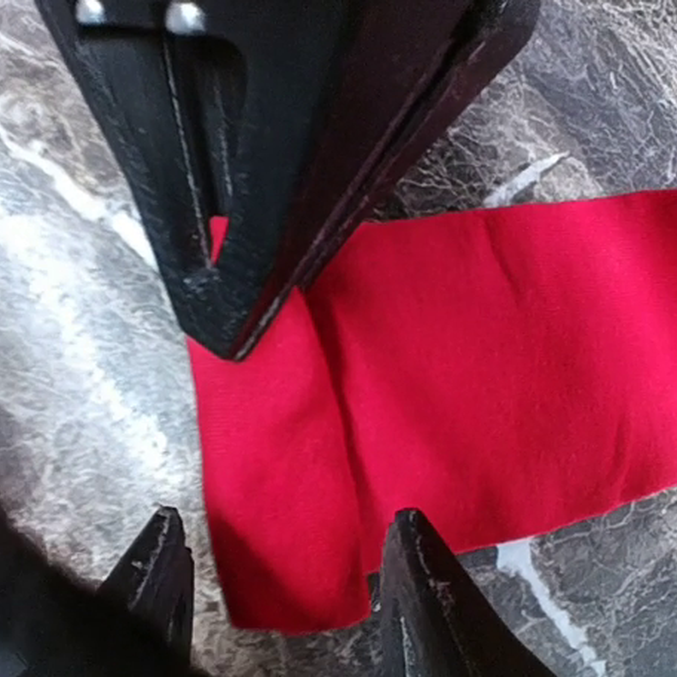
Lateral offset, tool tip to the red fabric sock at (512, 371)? 2.0 inches to the right
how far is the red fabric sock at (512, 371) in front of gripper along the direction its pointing 1.5 inches
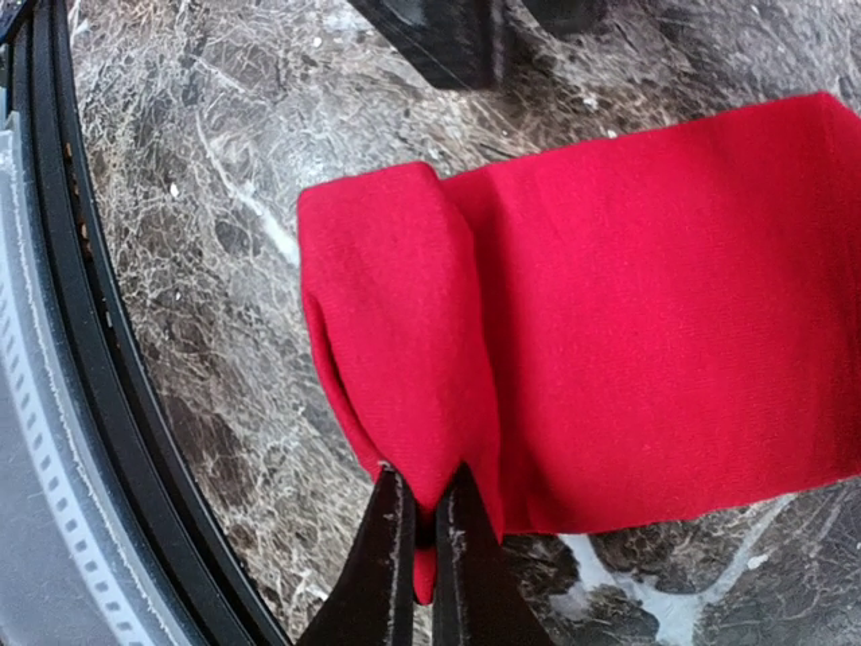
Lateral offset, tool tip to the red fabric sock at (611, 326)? 1.4 inches to the right
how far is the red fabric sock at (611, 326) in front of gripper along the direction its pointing 0.7 inches
